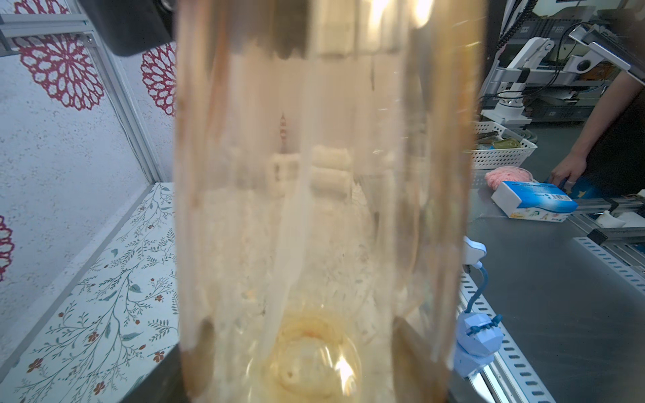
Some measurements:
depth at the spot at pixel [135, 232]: 0.57 metres.
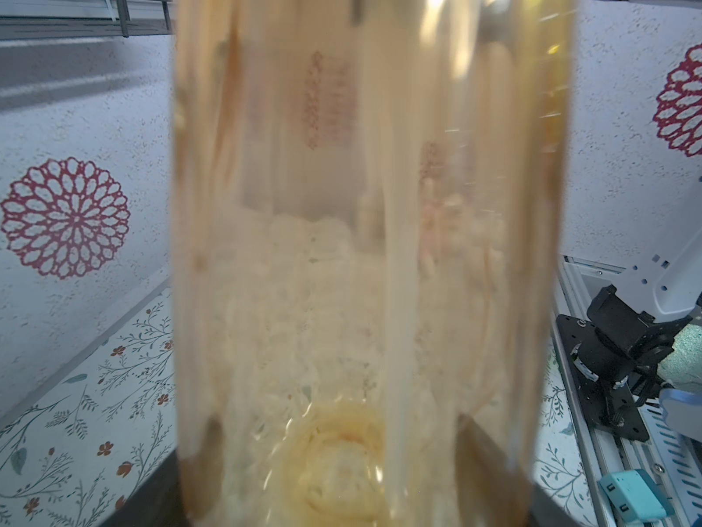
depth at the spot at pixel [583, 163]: 0.62 metres.
